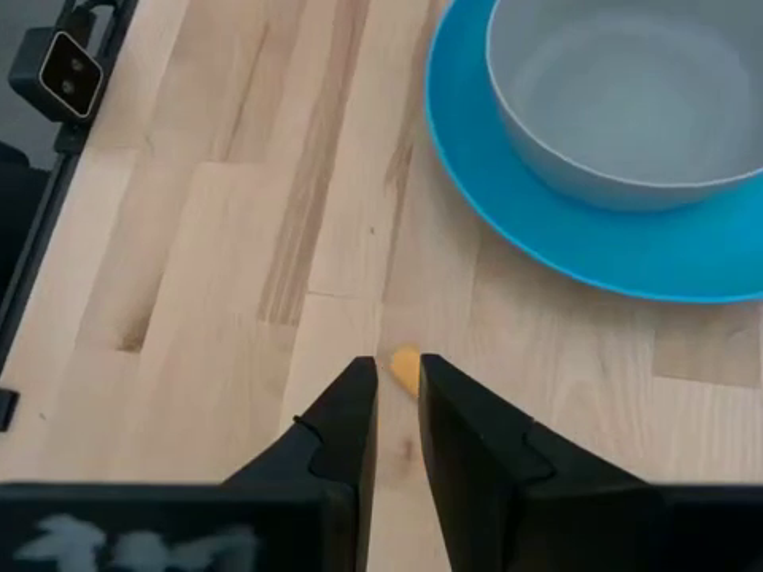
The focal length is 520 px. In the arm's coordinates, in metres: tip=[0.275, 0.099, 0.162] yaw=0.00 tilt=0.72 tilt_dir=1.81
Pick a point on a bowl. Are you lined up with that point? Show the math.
Bowl: pixel (666, 96)
Spot straight below the gripper: (433, 428)
Gap right in the image ≈ 0.140 m
Gap up in the image ≈ 0.179 m
Image right, in the arm's axes = (cos(yaw), sin(yaw)) = (cos(0.00), sin(0.00)) = (1.000, 0.000)
Image up, in the arm's axes = (-sin(yaw), cos(yaw)) = (0.000, 1.000)
Move = gap right × image right + gap up × image up = 0.140 × (1.000, 0.000) + 0.179 × (0.000, 1.000) = (0.140, 0.179) m
Goal = tip + move = (0.275, 0.099) + (0.140, 0.179) = (0.415, 0.278) m
Distance to move = √(0.140² + 0.179²) = 0.227 m
Lined up (within 0.02 m)? 0.227 ≥ 0.02, so no
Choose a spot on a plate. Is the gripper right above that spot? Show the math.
Plate: pixel (751, 245)
Spot straight below the gripper: (433, 428)
Gap right in the image ≈ 0.160 m
Gap up in the image ≈ 0.085 m
Image right, in the arm's axes = (cos(yaw), sin(yaw)) = (cos(0.00), sin(0.00)) = (1.000, 0.000)
Image up, in the arm's axes = (-sin(yaw), cos(yaw)) = (0.000, 1.000)
Move = gap right × image right + gap up × image up = 0.160 × (1.000, 0.000) + 0.085 × (0.000, 1.000) = (0.160, 0.085) m
Goal = tip + move = (0.275, 0.099) + (0.160, 0.085) = (0.435, 0.184) m
Distance to move = √(0.160² + 0.085²) = 0.181 m
Lined up (within 0.02 m)? 0.181 ≥ 0.02, so no
